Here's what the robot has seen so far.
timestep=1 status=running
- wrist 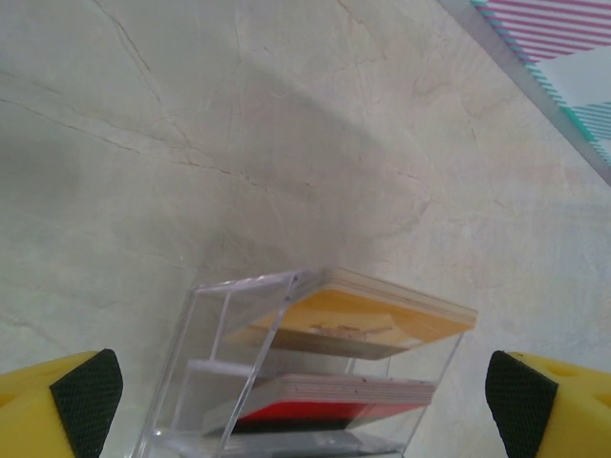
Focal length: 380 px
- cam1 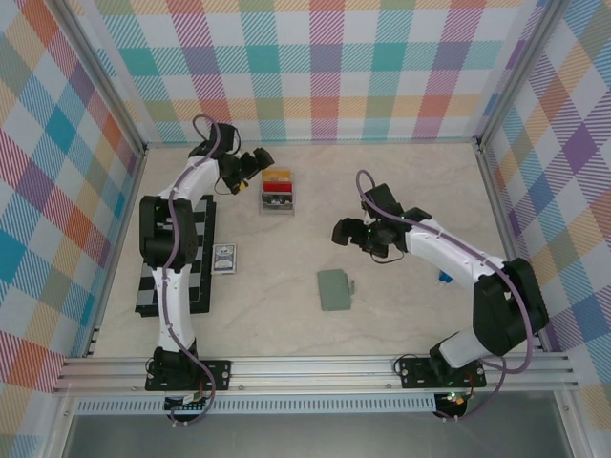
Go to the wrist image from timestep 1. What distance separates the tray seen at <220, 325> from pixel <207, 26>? 12.6 cm.
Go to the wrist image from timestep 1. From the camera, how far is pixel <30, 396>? 6.7 cm.
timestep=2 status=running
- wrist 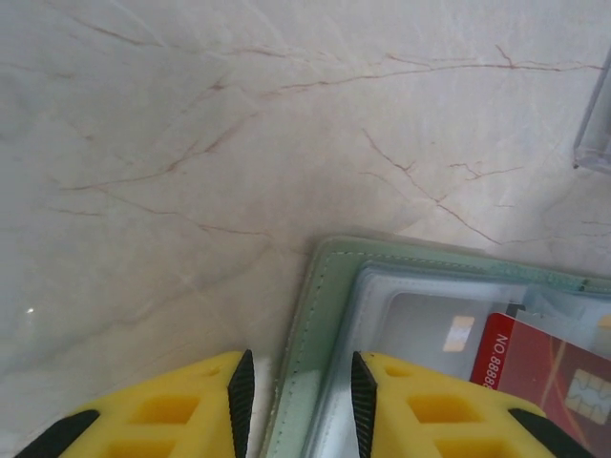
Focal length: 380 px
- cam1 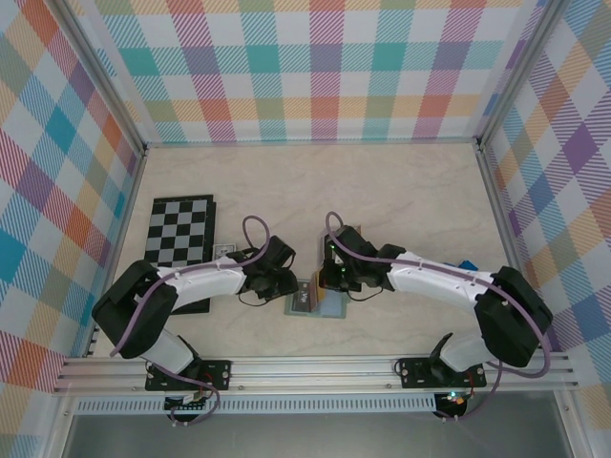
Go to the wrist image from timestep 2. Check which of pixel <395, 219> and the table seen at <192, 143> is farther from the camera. Pixel <395, 219>.
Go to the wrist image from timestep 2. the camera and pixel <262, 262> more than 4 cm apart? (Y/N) Y.
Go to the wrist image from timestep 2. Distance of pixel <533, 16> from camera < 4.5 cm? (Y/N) N.
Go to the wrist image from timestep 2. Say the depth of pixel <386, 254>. 9.9 cm.
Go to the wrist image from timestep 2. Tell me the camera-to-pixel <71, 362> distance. 7.9 cm.
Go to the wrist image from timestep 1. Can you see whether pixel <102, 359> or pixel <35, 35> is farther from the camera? Pixel <35, 35>.
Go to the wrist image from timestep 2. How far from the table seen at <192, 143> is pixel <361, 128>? 3.8 cm.
